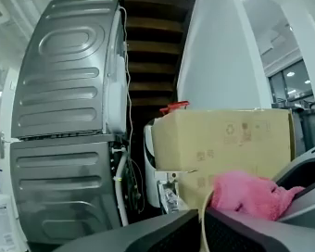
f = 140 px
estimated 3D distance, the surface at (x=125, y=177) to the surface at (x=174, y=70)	159.7cm
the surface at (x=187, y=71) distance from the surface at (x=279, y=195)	201.8cm
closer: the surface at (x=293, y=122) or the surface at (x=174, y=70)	the surface at (x=293, y=122)
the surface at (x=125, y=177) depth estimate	68.7cm
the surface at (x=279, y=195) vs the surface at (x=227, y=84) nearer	the surface at (x=279, y=195)
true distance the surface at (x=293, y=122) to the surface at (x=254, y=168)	32.3cm
